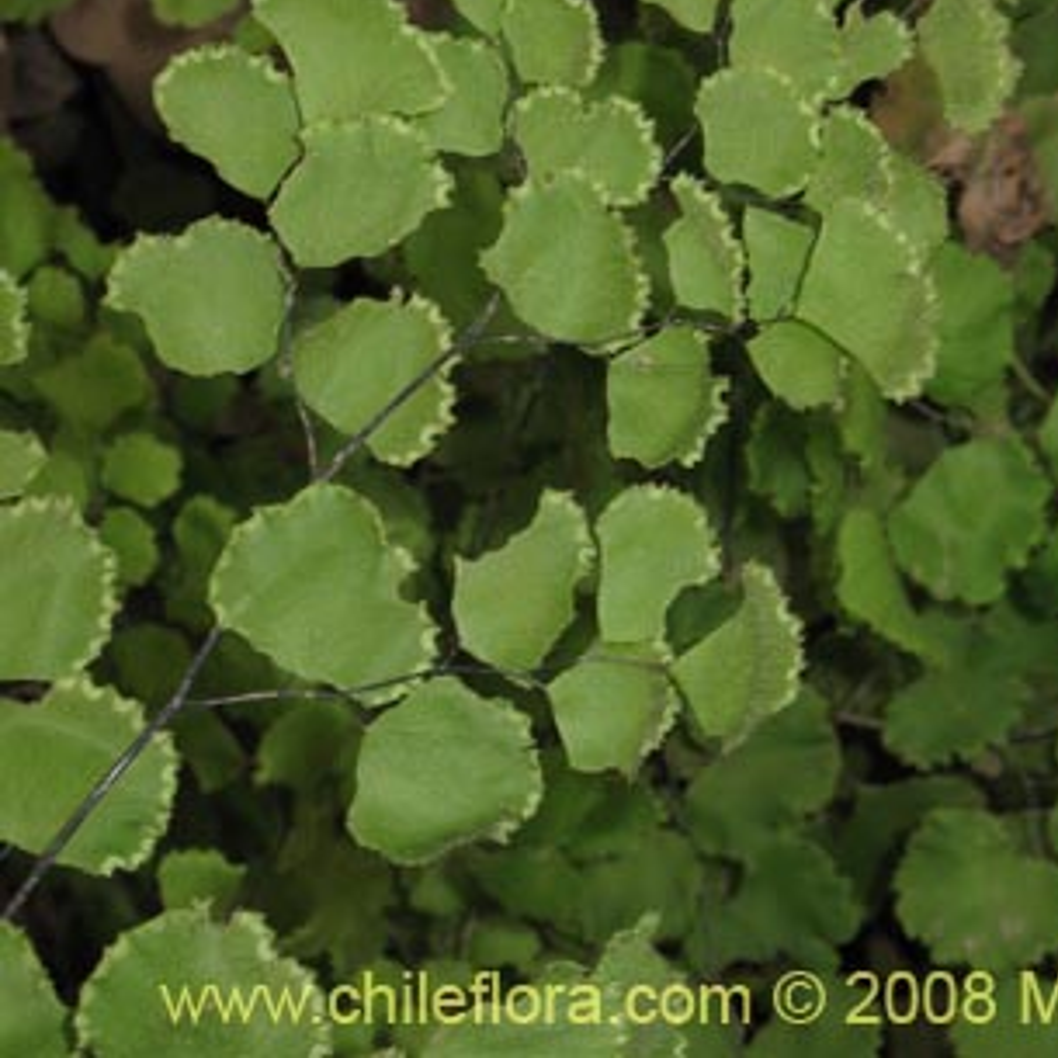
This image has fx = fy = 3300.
Query: What is the Euclidean distance between pixel (979, 50) and the green leaflet at (324, 591)?
(A) 1.6 cm
(B) 2.7 cm
(C) 7.4 cm
(D) 4.5 cm
Result: C
Query: Where along the depth axis is the green leaflet at (324, 591), counting from the camera?
(A) 21.2 cm
(B) 12.5 cm
Result: A
Query: Estimate depth: pixel (671, 407).
(A) 38.6 cm
(B) 23.3 cm
Result: B
Query: Estimate the distance from the camera to pixel (397, 657).
(A) 14.8 cm
(B) 21.5 cm
Result: B
Query: How far does pixel (830, 268) lie from the point of view of this shot?
(A) 23.5 cm
(B) 49.7 cm
(C) 105.1 cm
Result: A
Query: Estimate the camera's range to pixel (979, 50).
(A) 25.7 cm
(B) 37.3 cm
Result: A
